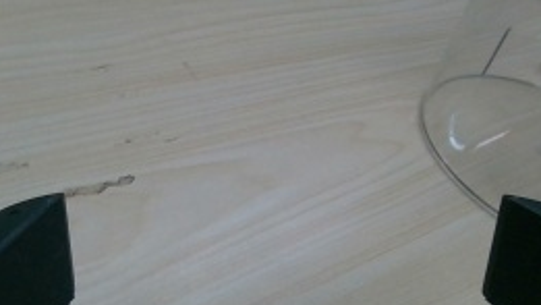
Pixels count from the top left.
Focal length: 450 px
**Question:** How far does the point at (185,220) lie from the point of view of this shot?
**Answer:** around 179 millimeters

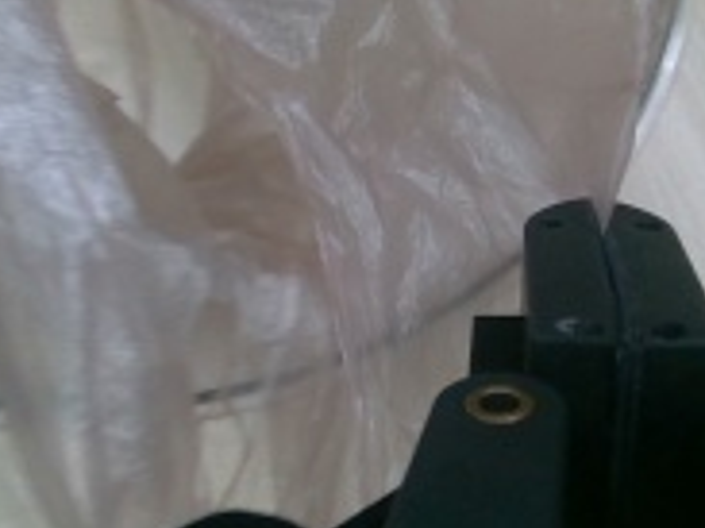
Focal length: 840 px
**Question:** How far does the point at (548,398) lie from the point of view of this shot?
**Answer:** around 72 millimeters

